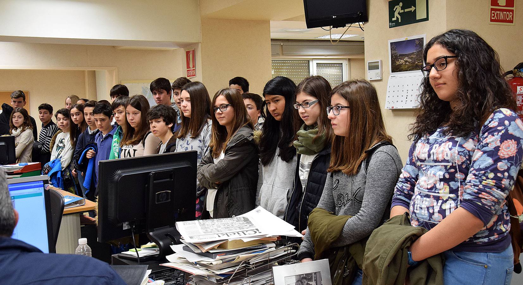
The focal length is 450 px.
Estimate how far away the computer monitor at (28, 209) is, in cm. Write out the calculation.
Endpoints: (37, 176), (45, 252)
Real size ≈ 25.9 cm
Size in the image = √((45 − 37)² + (252 − 176)²) = 76 px
Depth = focal length × real size ÷ size in the image = 450 × 25.9 ÷ 76 = 153.4 cm
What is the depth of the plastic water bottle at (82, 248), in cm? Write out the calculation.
Endpoints: (84, 237), (84, 255)
Real size ≈ 7.3 cm
Size in the image = 255 − 237 = 18 px
Depth = focal length × real size ÷ size in the image = 450 × 7.3 ÷ 18 = 182.5 cm
